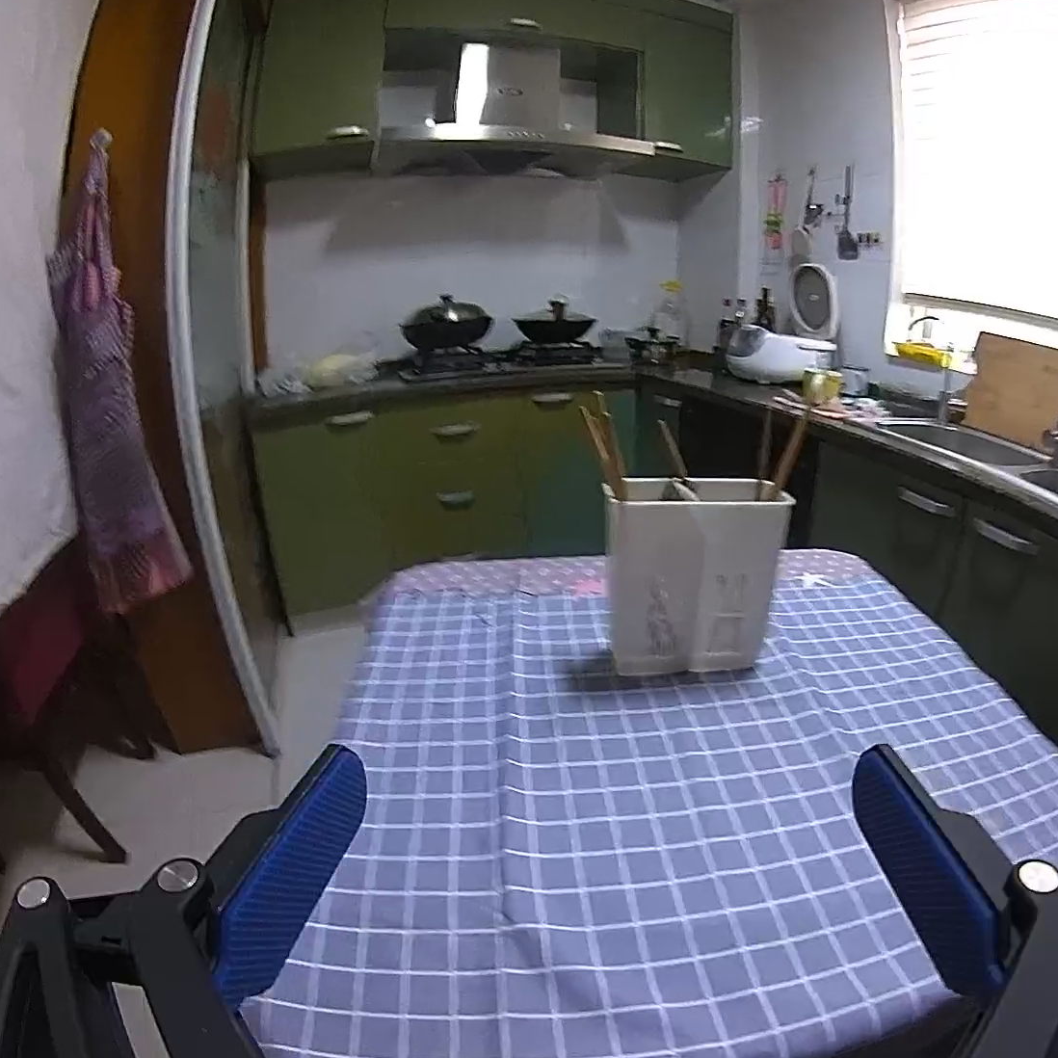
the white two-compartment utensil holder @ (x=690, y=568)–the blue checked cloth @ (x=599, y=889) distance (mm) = 252
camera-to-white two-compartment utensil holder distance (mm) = 463
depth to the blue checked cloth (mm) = 313
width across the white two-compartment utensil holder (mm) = 138
